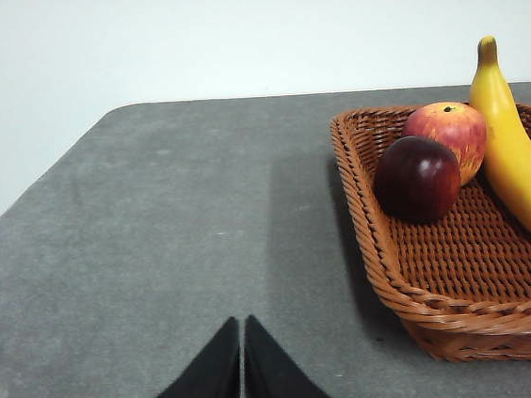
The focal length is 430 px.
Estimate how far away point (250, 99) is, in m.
0.705
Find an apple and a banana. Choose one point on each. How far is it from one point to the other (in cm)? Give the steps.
Apple: pixel (447, 132), depth ≈ 35.0 cm
Banana: pixel (504, 141), depth ≈ 35.9 cm
Difference in the image plane ≈ 5.2 cm
Depth difference = 35.9 − 35.0 = 0.9 cm
Total distance = √(difference in the image plane² + depth difference²) = √(5.2² + 0.9²) = 5.3 cm
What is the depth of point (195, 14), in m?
0.642
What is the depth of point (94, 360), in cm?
26.5
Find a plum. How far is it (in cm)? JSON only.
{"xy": [416, 180], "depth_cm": 31.7}
